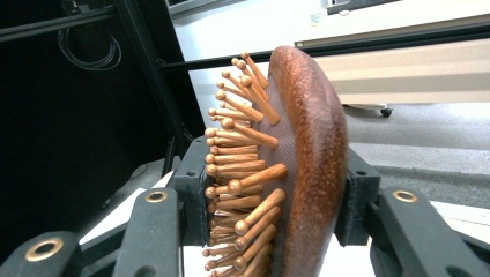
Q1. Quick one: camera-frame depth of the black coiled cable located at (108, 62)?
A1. I'd estimate 128.3 centimeters.

